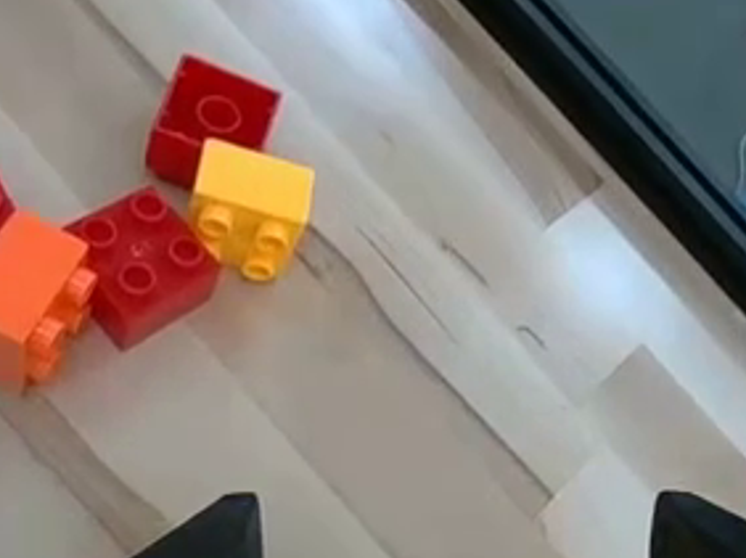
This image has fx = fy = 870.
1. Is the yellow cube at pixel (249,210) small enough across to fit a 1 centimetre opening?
Nope.
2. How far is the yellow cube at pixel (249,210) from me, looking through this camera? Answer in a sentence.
From where the picture was taken, the yellow cube at pixel (249,210) is about 23.6 centimetres away.
